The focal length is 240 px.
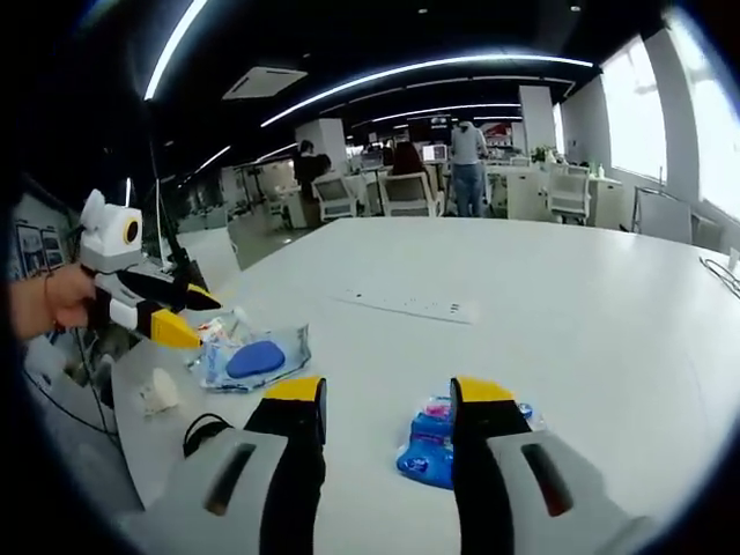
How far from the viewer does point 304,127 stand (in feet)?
16.44

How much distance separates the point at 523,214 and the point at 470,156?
97.7 centimetres

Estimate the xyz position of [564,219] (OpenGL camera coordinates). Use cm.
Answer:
(201.3, 56.2, -208.7)

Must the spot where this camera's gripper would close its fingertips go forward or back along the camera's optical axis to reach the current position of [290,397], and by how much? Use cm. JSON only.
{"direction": "back", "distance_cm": 4.7}

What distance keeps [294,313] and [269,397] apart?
425 millimetres

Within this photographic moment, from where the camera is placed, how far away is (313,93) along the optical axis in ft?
11.69

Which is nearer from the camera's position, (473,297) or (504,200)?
(473,297)

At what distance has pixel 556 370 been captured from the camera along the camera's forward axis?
0.24m

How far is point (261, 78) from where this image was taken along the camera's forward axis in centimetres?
218.6

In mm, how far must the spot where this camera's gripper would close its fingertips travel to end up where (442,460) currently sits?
146

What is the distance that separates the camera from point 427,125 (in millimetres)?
2852

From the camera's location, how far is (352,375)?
31.6 cm

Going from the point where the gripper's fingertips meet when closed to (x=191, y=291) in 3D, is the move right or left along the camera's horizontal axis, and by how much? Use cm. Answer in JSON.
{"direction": "left", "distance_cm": 22.8}

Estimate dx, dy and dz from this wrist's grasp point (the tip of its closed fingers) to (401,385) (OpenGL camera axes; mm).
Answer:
(15, -93, -161)

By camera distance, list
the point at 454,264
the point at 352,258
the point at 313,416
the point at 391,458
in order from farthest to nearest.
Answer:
the point at 352,258, the point at 454,264, the point at 391,458, the point at 313,416

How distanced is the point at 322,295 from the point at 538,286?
46.3cm

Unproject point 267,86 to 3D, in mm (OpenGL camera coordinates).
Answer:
(-1641, 2652, -2475)

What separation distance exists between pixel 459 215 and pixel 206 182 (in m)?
5.20

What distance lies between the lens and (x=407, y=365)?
1.042ft

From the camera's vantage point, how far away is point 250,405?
0.27 metres

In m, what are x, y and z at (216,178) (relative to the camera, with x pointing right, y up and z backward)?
(-3.729, 2.073, -4.314)

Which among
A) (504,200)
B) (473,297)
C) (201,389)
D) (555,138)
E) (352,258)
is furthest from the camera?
(555,138)

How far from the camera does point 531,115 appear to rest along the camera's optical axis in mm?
3848

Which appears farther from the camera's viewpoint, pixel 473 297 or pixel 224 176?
pixel 224 176

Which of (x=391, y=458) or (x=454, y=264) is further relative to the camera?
(x=454, y=264)

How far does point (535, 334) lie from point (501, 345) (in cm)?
6.4

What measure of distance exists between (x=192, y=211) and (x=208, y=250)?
3.61 m
